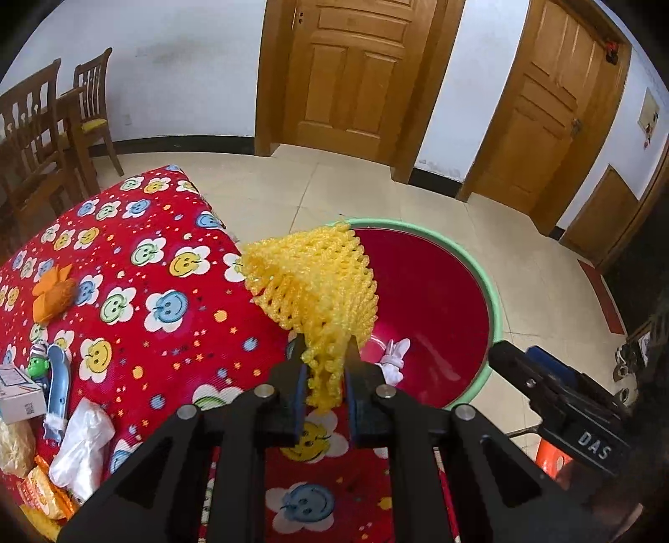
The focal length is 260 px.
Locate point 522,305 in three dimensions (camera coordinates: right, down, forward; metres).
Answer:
(0.941, 0.142, 1.005)

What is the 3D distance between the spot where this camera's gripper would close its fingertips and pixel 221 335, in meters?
0.08

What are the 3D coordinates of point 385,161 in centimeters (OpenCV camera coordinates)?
(36.9, -78.8, 162.0)

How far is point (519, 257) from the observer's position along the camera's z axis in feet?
4.09

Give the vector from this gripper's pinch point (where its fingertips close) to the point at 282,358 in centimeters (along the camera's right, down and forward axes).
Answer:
(-3.1, 1.7, 2.4)

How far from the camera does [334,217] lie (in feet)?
3.84

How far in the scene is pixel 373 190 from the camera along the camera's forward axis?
4.548 feet

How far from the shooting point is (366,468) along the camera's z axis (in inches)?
4.53

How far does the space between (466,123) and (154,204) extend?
5.035 ft

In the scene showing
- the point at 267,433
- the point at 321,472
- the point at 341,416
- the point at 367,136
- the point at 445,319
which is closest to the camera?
the point at 267,433

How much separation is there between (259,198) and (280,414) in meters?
1.25

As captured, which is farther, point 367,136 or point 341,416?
point 367,136

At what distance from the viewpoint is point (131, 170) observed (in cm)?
125.7

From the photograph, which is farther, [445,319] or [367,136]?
[367,136]

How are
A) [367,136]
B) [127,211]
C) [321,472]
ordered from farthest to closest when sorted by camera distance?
[367,136], [127,211], [321,472]

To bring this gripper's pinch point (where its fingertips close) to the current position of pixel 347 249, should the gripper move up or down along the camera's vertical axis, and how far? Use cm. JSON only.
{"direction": "up", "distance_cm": 5.0}

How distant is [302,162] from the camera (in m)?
1.48

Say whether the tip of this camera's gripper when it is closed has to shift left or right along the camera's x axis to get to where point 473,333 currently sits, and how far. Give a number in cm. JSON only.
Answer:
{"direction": "right", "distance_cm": 15.9}

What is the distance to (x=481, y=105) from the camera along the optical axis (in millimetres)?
1014

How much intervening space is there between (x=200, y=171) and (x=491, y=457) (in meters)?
1.64

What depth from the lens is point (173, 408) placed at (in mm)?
118

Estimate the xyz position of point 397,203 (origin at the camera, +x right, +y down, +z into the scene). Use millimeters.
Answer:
(362, -398, 1337)

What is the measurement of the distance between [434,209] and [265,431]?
150.7 centimetres

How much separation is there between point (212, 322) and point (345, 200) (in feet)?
3.95

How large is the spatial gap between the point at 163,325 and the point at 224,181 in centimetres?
132.5

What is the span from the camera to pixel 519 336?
34.81 inches
